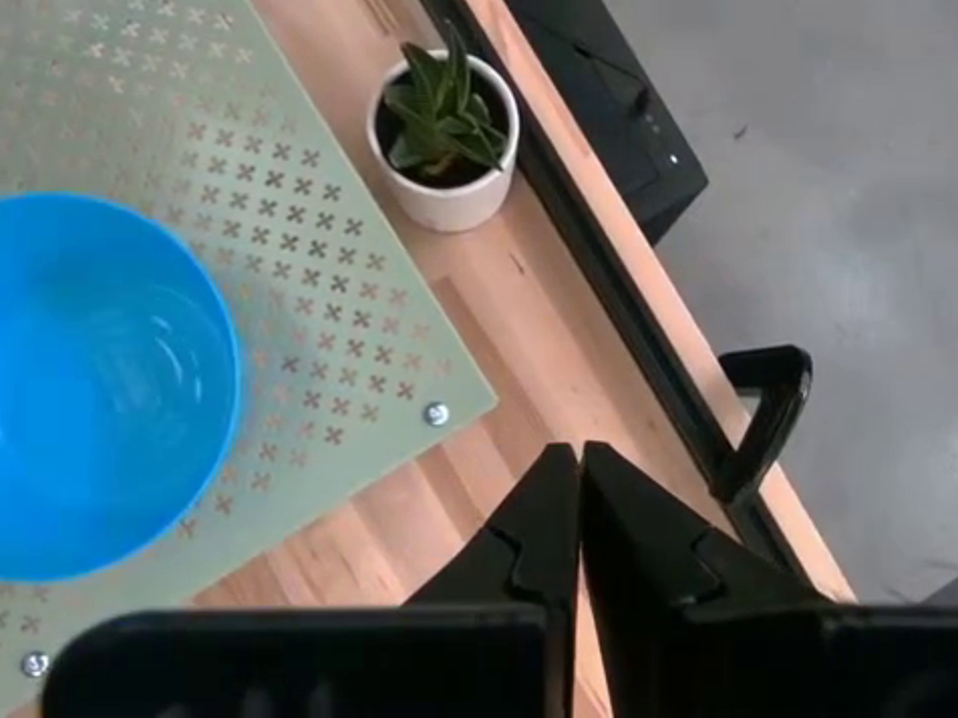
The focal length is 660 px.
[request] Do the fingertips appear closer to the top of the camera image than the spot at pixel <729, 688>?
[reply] yes
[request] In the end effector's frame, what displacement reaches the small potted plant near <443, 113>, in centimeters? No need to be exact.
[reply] left by 5 centimeters, up by 6 centimeters, forward by 24 centimeters
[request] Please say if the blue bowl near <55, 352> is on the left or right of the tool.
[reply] left
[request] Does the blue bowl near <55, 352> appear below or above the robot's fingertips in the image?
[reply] above
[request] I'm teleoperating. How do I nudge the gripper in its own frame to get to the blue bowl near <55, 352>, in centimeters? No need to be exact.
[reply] left by 18 centimeters, down by 3 centimeters, forward by 13 centimeters
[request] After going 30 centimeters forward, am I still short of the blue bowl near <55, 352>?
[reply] no
